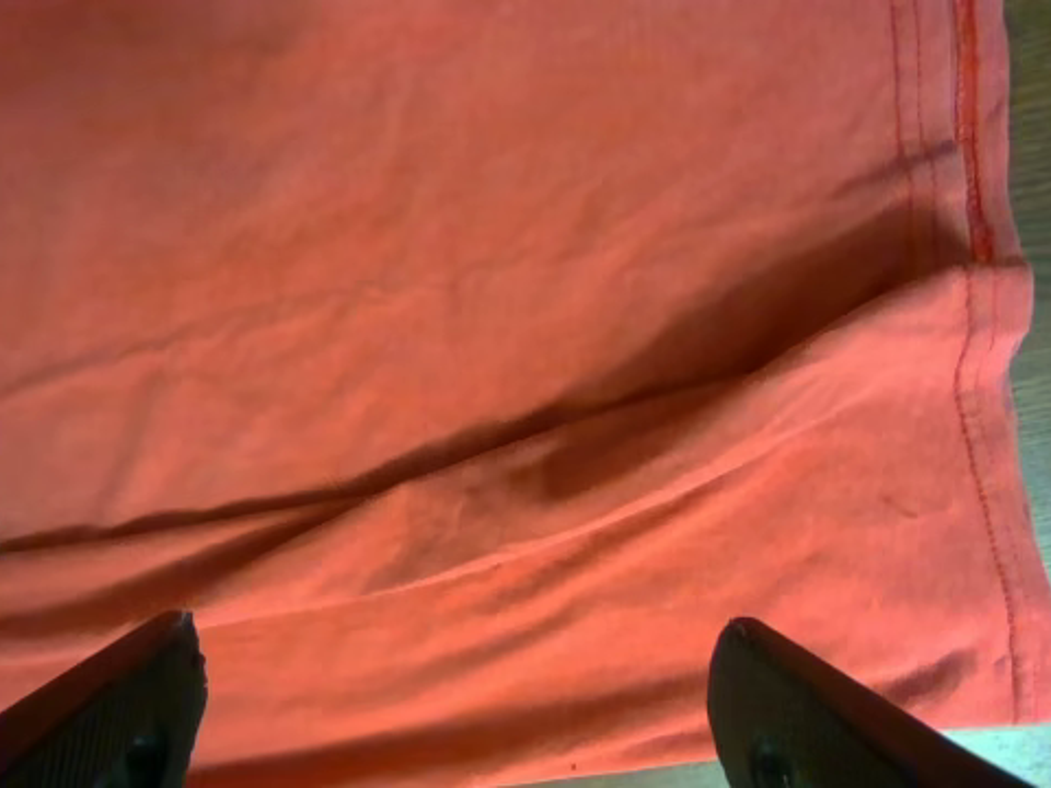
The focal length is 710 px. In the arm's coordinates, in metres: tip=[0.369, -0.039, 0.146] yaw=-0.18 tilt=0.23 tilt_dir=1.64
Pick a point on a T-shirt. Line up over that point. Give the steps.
T-shirt: pixel (430, 331)
Spot straight below the gripper: (484, 399)
Offset right in the image ~ -0.019 m
Offset up in the image ~ 0.024 m
Image right, in the arm's axes = (cos(yaw), sin(yaw)) = (cos(-0.18), sin(-0.18)) = (0.984, -0.179)
Image up, in the arm's axes = (-sin(yaw), cos(yaw)) = (0.179, 0.984)
Move = offset right * image right + offset up * image up = -0.019 * (0.984, -0.179) + 0.024 * (0.179, 0.984) = (-0.014, 0.027) m
Target = tip + move = (0.369, -0.039) + (-0.014, 0.027) = (0.355, -0.012) m
Distance to move = sqrt((-0.014)**2 + 0.027**2) = 0.030 m
Lined up before moving (within 0.02 m)? 0.030 >= 0.02, so no
